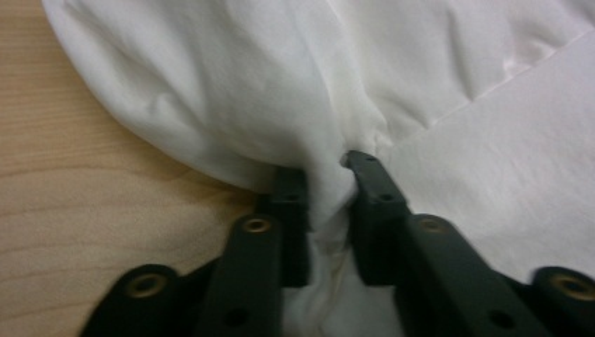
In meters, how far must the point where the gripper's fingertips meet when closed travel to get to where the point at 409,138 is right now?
0.046

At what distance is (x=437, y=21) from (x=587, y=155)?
0.327 feet

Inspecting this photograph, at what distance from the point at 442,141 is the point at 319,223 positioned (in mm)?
75

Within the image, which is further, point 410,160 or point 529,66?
point 529,66

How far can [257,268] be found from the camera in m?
0.059

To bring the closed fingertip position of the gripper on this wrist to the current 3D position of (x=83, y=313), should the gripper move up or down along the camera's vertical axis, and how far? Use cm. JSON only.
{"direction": "down", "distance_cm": 3.3}

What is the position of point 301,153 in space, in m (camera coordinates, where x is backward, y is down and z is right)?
(-0.088, -0.004, 0.001)

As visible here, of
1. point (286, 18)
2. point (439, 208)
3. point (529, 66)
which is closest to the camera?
point (286, 18)

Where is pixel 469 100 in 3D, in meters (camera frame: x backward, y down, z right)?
(-0.154, -0.035, 0.087)

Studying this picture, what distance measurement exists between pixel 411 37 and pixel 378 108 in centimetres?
6.4

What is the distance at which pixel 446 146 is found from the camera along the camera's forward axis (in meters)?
0.127

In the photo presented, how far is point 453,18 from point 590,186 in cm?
10.9

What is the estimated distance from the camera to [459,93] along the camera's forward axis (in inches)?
6.07

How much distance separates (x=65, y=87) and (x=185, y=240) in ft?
0.246

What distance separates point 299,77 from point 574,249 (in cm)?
11.8

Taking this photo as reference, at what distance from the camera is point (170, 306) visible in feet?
0.184

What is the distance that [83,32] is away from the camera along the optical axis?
88mm

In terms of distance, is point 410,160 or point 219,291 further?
point 410,160

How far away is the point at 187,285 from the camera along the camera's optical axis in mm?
63

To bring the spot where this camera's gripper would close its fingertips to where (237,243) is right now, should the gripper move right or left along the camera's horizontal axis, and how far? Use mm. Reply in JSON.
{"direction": "left", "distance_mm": 23}

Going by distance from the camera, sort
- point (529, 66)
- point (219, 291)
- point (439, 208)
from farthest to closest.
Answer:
point (529, 66)
point (439, 208)
point (219, 291)

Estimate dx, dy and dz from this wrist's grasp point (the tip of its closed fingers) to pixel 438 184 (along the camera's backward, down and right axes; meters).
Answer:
(-0.001, -0.002, 0.043)

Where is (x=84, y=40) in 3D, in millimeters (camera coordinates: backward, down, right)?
(-89, -38, -62)

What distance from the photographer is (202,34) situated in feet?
0.276

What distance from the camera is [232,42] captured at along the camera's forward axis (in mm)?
83

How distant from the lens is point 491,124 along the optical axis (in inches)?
5.80

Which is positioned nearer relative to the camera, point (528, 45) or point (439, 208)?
point (439, 208)
